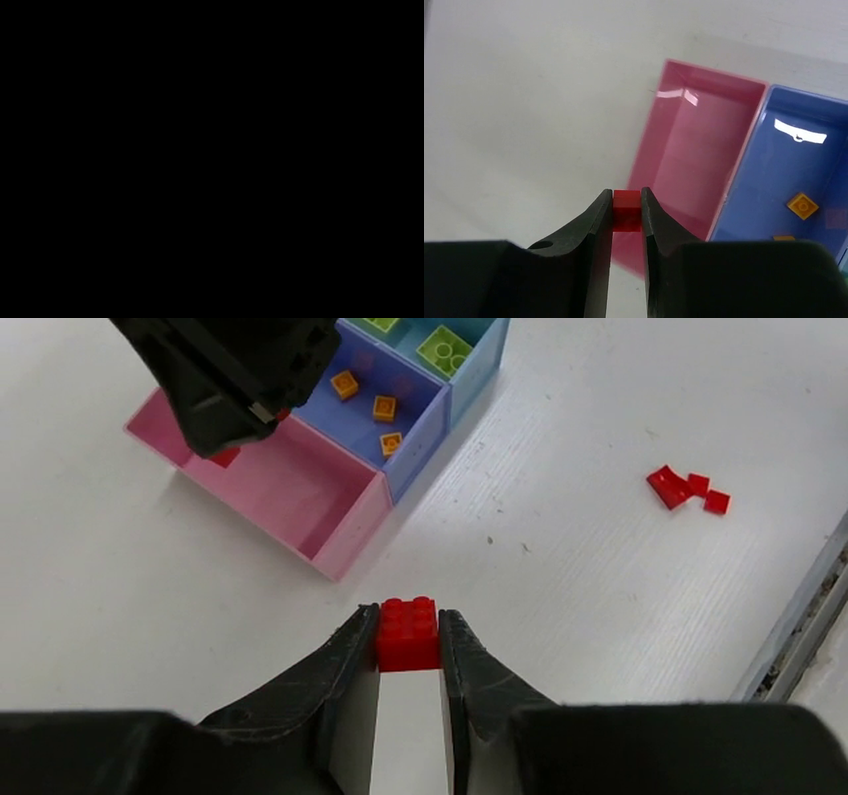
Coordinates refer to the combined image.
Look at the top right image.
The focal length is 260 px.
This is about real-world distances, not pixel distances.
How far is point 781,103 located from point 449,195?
0.476m

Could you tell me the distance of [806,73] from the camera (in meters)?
0.221

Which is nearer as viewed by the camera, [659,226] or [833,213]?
[659,226]

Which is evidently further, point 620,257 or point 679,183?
point 679,183

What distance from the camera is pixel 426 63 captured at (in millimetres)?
419

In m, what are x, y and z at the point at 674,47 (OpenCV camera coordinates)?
(0.037, -0.114, 0.264)

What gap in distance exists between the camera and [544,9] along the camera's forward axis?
0.323 m

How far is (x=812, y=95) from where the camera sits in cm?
16.1

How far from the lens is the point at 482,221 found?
386 mm

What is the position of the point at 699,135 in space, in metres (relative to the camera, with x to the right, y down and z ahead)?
(0.061, -0.025, 0.256)

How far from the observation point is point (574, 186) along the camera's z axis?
0.319m

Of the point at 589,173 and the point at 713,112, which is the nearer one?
the point at 713,112

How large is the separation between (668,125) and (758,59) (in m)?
0.101

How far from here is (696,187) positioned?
260mm

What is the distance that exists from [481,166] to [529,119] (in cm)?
11.6

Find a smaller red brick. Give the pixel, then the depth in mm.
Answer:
[626,215], 127 mm

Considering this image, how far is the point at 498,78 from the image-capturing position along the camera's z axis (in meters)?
0.360

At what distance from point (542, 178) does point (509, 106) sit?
11.0 centimetres
